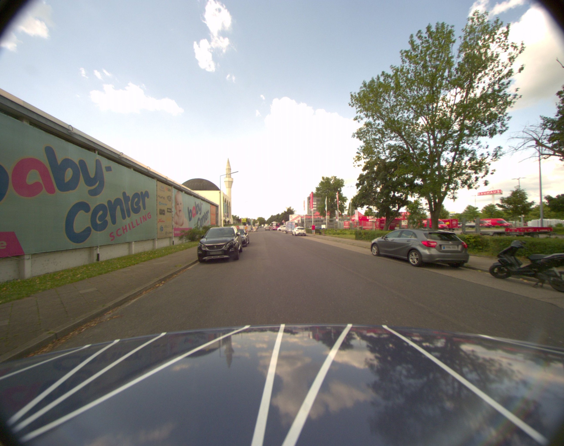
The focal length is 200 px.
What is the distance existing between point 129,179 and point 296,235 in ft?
72.3

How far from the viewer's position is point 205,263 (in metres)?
9.64

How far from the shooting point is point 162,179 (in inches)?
821

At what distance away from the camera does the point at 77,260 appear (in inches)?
462

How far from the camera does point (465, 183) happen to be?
57.1 ft

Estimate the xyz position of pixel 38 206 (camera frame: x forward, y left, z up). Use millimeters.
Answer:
(9444, 11645, 871)

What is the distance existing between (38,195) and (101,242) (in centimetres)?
451

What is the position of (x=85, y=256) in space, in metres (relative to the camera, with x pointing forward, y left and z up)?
(12.31, 12.27, -1.96)

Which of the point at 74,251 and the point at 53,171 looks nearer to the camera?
the point at 53,171

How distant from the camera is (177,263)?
9.09 metres

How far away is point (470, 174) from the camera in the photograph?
680 inches

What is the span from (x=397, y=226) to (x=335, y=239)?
1706cm

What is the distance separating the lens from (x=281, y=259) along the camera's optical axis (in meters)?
9.99

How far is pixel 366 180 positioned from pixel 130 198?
27.1m

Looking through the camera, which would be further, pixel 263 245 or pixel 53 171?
pixel 263 245

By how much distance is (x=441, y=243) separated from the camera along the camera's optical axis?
6.90m

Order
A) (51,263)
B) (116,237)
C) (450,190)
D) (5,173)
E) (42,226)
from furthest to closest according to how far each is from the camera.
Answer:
(450,190), (116,237), (51,263), (42,226), (5,173)

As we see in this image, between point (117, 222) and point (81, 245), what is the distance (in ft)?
10.8

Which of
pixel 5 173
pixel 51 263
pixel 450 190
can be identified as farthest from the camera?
pixel 450 190

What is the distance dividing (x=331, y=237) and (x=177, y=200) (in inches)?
799

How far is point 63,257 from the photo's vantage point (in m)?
10.9

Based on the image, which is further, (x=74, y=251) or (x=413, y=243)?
(x=74, y=251)

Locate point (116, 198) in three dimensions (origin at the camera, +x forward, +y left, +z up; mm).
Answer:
(14582, 12239, 1972)
